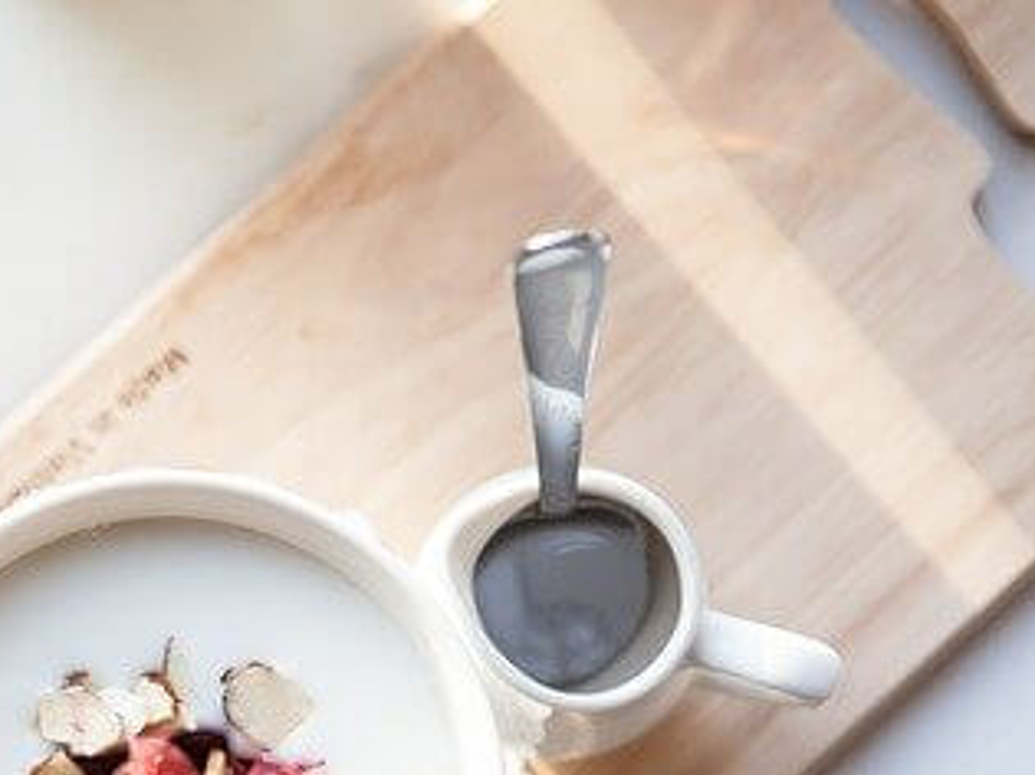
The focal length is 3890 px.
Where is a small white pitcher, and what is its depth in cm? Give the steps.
Pixel: (655, 645)
Endpoints: (422, 563), (829, 694)
Span in pixels = √((829 − 422)² + (694 − 563)²) = 428 px
Actual span ≈ 7.9 cm
Distance from the camera = focal length × actual span ÷ span in pixels = 3890 × 7.9 ÷ 428 = 71.8 cm
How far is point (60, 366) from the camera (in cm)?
79.4
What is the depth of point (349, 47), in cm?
79.5
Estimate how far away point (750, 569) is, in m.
0.763
